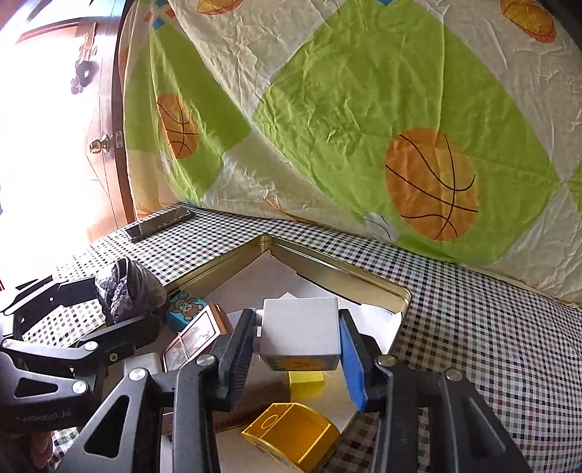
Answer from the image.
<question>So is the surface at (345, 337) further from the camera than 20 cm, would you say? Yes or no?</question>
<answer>No</answer>
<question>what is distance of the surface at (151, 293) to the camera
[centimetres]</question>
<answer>Approximately 12.5 cm</answer>
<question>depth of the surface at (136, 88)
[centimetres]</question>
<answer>Approximately 43.3 cm</answer>
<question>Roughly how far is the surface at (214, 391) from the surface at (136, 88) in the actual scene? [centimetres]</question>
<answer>Approximately 70.2 cm</answer>
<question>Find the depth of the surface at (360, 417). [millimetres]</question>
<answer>Approximately 138 mm</answer>
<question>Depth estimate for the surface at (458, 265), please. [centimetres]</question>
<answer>Approximately 32.5 cm</answer>
